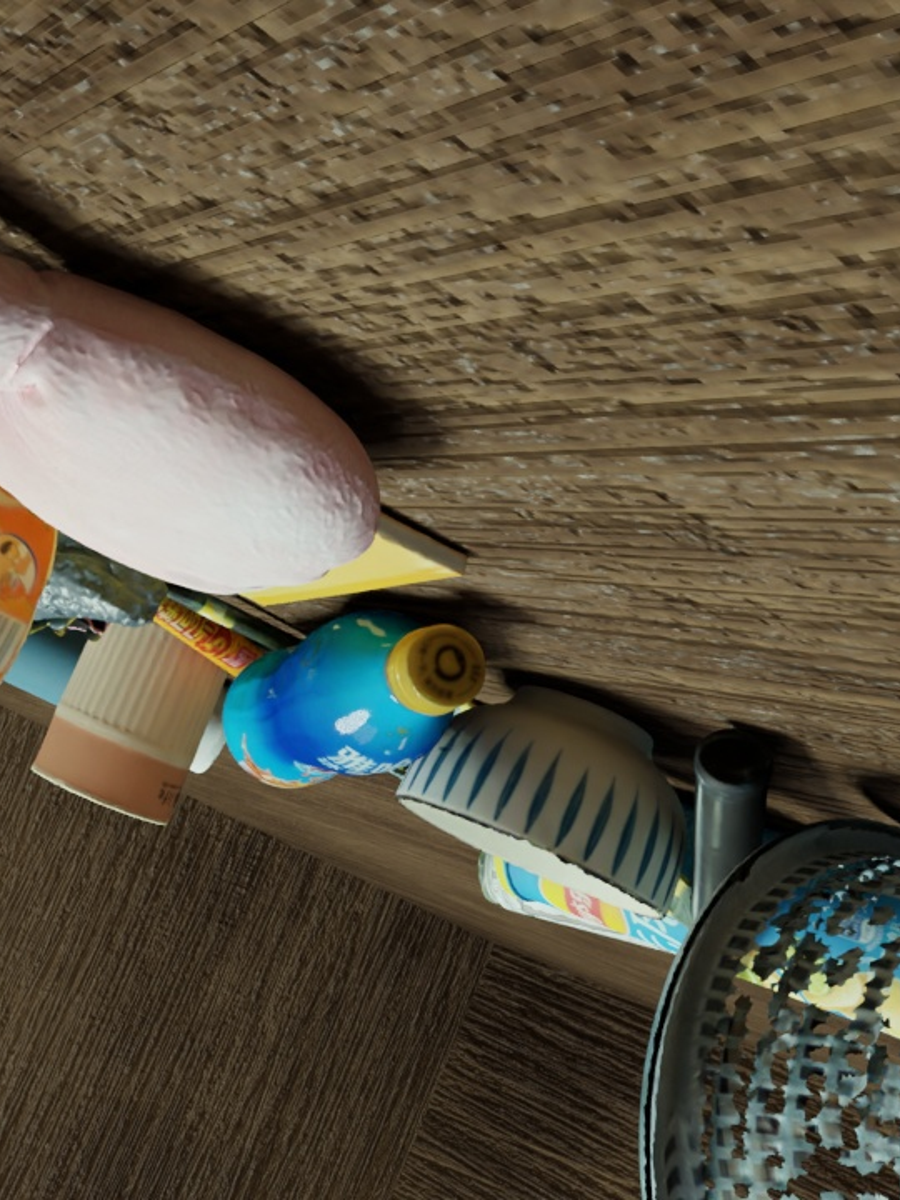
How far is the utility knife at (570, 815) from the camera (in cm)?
68.9
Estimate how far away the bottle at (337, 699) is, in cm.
62.4
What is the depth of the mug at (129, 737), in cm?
86.4
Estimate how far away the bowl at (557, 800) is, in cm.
62.2
